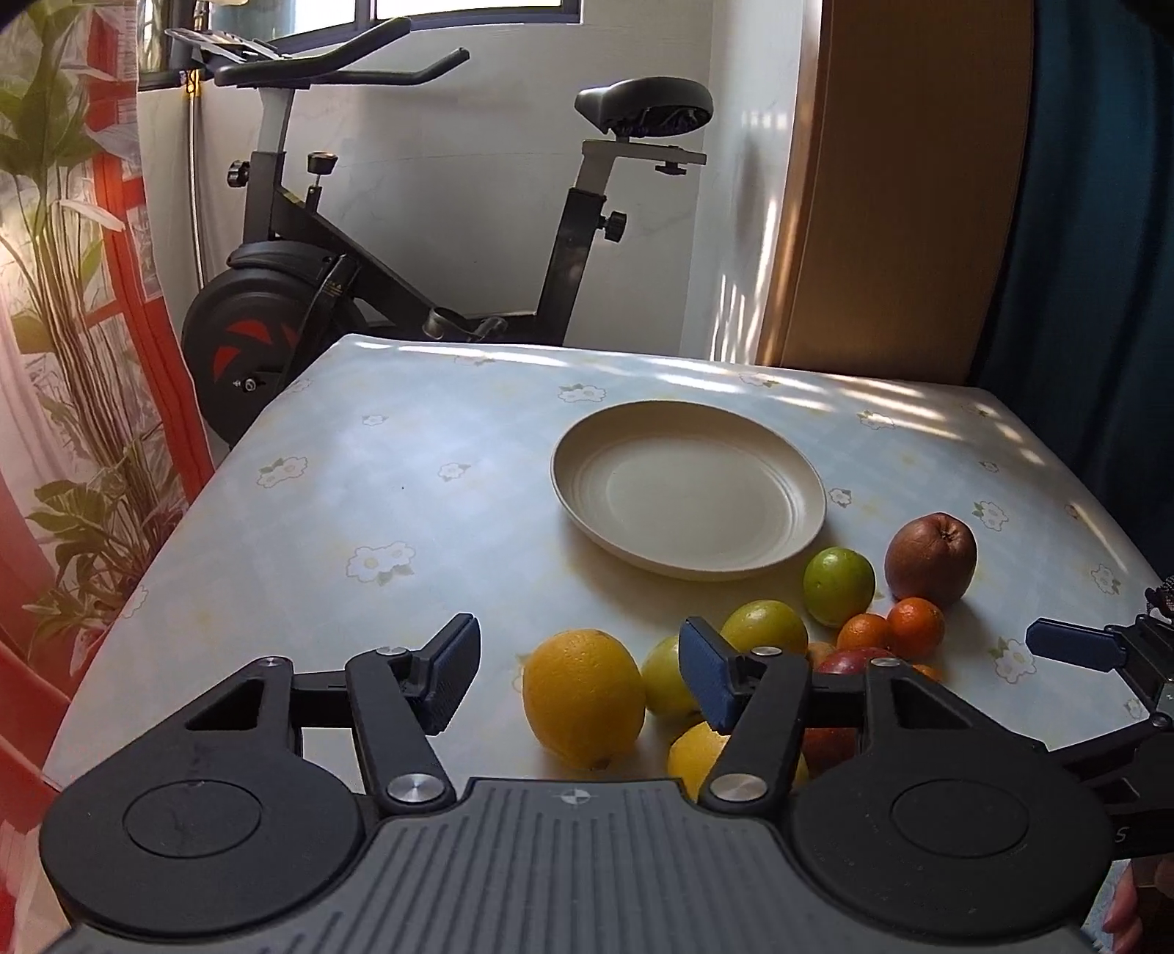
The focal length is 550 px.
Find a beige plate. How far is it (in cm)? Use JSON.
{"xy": [690, 492], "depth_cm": 40.1}
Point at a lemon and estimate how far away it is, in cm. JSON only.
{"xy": [580, 680], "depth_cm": 22.1}
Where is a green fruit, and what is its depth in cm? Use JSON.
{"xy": [837, 577], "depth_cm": 29.0}
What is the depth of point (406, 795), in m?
0.059
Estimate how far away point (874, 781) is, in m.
0.056
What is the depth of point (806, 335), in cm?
62.0
